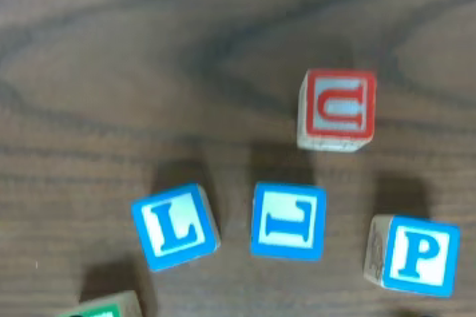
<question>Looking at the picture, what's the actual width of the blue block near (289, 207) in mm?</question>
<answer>30</answer>
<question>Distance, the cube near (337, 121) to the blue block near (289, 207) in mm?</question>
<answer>43</answer>
